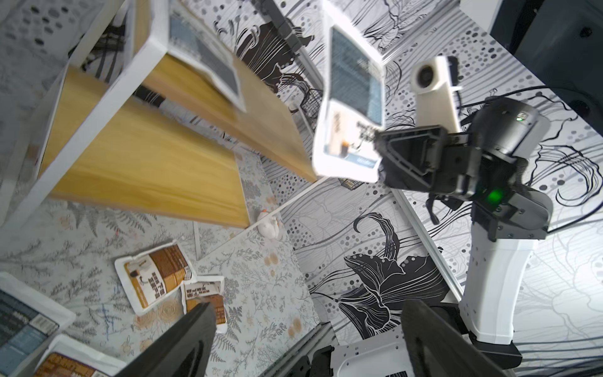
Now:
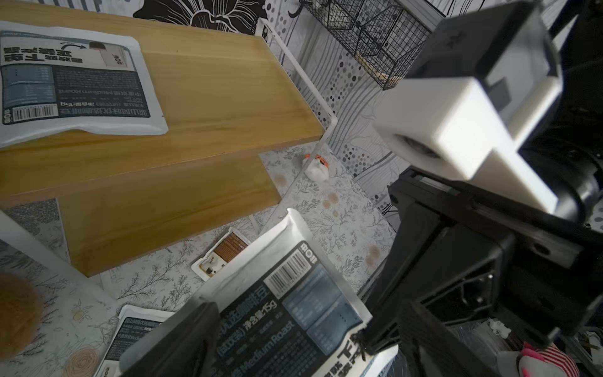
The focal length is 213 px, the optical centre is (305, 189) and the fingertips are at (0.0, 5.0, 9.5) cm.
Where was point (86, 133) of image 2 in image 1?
[207, 79]
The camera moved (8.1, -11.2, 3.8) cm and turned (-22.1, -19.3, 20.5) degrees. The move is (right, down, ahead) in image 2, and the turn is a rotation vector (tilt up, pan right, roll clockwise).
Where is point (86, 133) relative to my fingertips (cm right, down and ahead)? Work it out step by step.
Match in image 1: (207, 79)
Lens distortion: small
With the camera's turn undone = (207, 79) rotated by (22.1, 19.3, -20.5) degrees = (218, 12)
Disparity in x = 218 - 86 = 132 px
Pixels from centre = 218 - 305 = -87 px
Depth = (focal length * move right - pixels from centre * move ahead) / disparity = (213 * 8.1 - (-87) * 3.8) / 132 = (1725.3 - (-330.6)) / 132 = 2055.9 / 132 = 15.6 cm
Right of the camera: about -16.1 cm
Down from the camera: about -3.8 cm
Offset = (right, down, depth) - fingertips = (-16.1, -3.8, 15.6) - (0.0, 5.0, 9.5) = (-16.1, -8.8, 6.1) cm
Between the fingers? no
